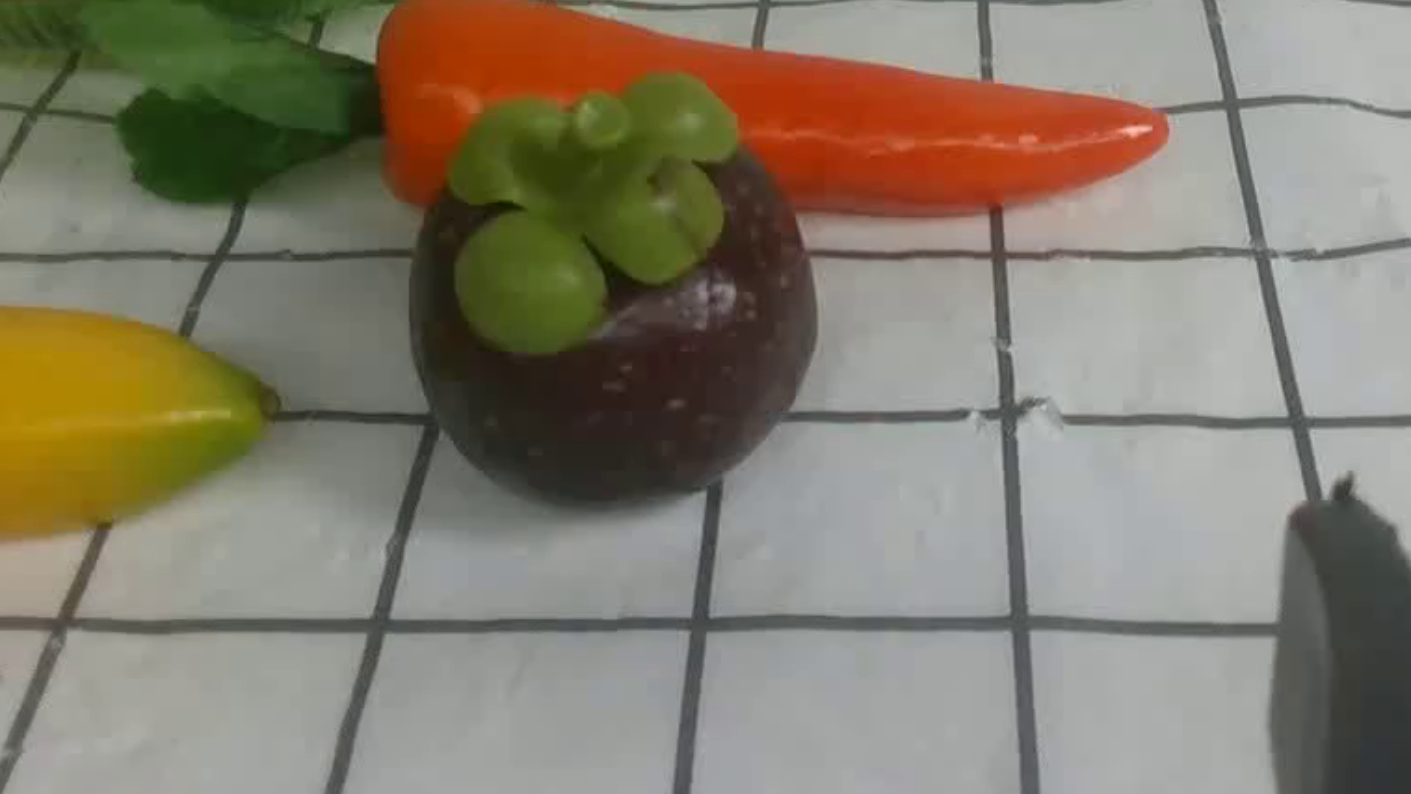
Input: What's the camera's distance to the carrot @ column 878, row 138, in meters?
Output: 0.319
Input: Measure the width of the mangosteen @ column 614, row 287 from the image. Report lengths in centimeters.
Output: 6.2
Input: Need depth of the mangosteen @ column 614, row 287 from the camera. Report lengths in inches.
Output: 9.8
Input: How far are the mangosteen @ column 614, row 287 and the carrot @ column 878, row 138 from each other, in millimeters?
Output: 85
